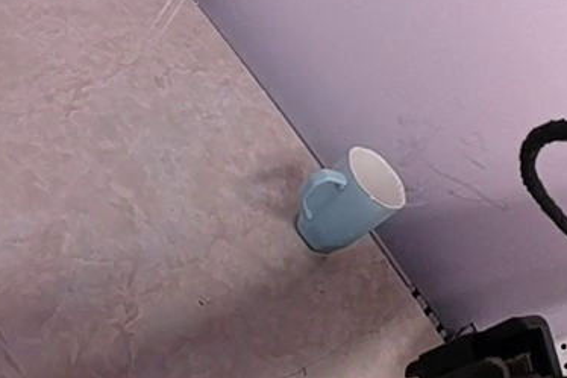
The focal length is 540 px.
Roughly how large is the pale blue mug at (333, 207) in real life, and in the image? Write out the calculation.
Real span ≈ 12.6 cm
Opposite edges: (299, 231), (392, 168)
Span in the image = √((392 − 299)² + (231 − 168)²) = 112 px
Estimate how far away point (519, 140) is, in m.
0.632
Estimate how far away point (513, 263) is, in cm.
68.4
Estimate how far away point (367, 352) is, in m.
0.581
